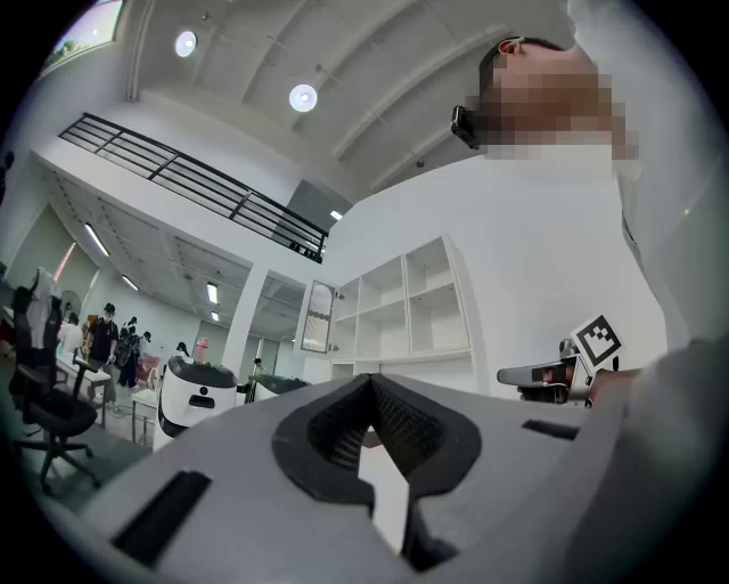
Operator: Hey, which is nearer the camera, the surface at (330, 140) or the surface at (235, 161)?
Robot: the surface at (235, 161)
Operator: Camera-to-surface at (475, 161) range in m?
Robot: approx. 1.19 m
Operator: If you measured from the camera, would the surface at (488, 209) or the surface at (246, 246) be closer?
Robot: the surface at (488, 209)
